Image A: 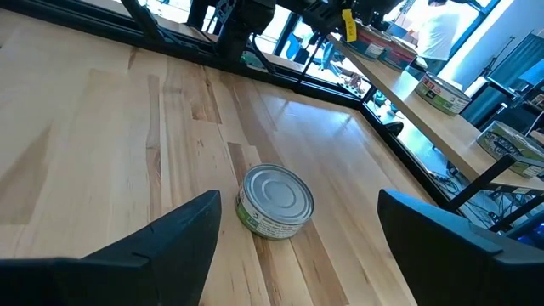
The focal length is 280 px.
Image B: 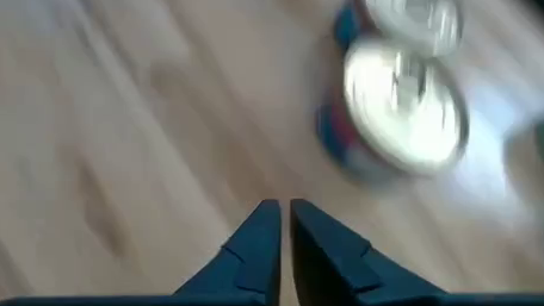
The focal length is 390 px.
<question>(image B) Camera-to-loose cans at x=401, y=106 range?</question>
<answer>232 millimetres</answer>
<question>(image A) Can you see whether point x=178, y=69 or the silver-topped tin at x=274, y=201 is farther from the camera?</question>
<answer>point x=178, y=69</answer>
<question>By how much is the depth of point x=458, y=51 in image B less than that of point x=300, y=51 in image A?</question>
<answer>2168 millimetres</answer>
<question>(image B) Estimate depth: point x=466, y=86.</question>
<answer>326 millimetres</answer>
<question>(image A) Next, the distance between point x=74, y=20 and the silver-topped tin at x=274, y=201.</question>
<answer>431 millimetres</answer>
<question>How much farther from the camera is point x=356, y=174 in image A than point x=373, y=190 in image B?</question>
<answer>224 millimetres</answer>
